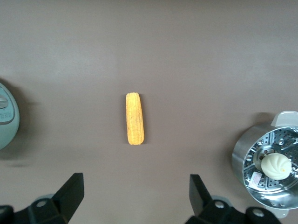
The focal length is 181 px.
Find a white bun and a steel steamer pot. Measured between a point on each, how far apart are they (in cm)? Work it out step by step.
White bun: pixel (276, 165), depth ≈ 51.6 cm
Steel steamer pot: pixel (242, 154), depth ≈ 50.1 cm
Offset in the image plane ≈ 11.2 cm
Depth offset = 51.6 − 50.1 = 1.5 cm
Total distance = √(offset in the image plane² + depth offset²) = √(11.2² + 1.5²) = 11.3 cm
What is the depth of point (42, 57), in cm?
54.5
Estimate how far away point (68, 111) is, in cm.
56.7
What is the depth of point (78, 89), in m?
0.556
